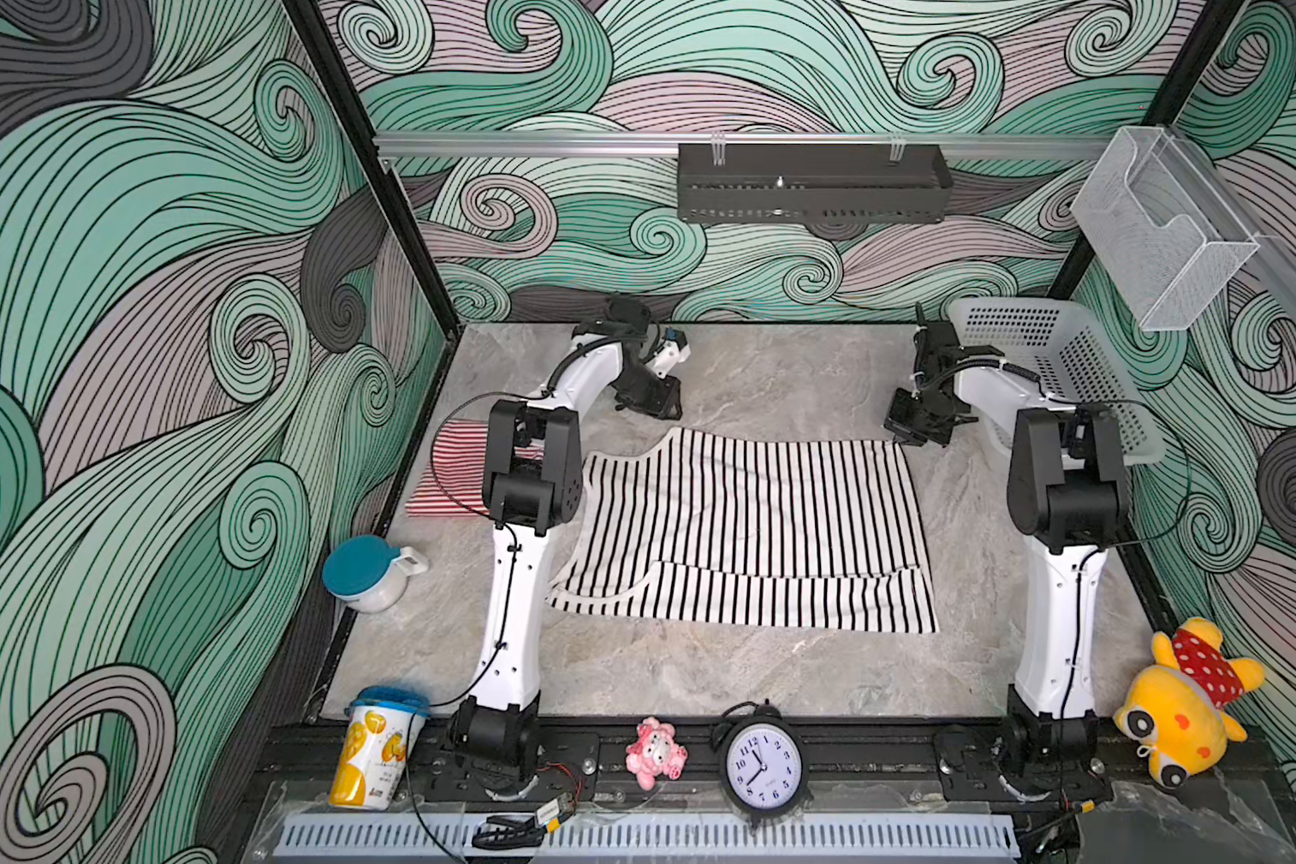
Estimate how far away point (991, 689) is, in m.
0.81
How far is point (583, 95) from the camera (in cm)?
93.1
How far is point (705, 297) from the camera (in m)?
1.22
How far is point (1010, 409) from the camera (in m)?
0.68
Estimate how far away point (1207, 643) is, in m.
0.79
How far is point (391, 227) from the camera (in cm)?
106.7
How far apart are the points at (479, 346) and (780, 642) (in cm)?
77.4
